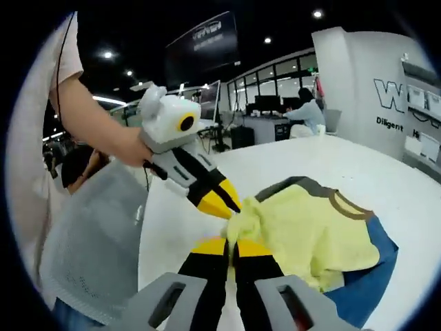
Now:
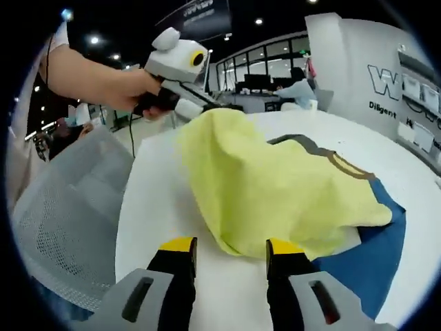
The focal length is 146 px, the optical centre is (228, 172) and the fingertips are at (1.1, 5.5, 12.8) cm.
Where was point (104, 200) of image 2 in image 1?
[119, 227]
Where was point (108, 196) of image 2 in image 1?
[123, 224]
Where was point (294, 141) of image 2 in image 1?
[297, 185]
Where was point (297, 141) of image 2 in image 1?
[300, 185]
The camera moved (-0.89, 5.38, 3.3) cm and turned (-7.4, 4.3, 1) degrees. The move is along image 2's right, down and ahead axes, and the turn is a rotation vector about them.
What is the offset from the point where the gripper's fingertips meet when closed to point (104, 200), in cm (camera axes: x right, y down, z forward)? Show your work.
Same point in image 1: (119, 227)
Lens distortion: too large to triangulate
Estimated depth ~ 18.9 cm
Right of the camera ~ -22.4 cm
Down from the camera ~ 5.0 cm
From the fingertips = (right, down, depth) - fingertips = (-22.4, 5.0, 18.9) - (1.1, 5.5, 12.8) = (-23.5, -0.5, 6.1) cm
Between the fingers? no
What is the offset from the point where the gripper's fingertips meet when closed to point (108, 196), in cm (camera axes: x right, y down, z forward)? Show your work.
Same point in image 1: (123, 224)
Lens distortion: too large to triangulate
Estimated depth ~ 20.4 cm
Right of the camera ~ -22.7 cm
Down from the camera ~ 4.5 cm
From the fingertips = (right, down, depth) - fingertips = (-22.7, 4.5, 20.4) - (1.1, 5.5, 12.8) = (-23.8, -1.0, 7.6) cm
Between the fingers? no
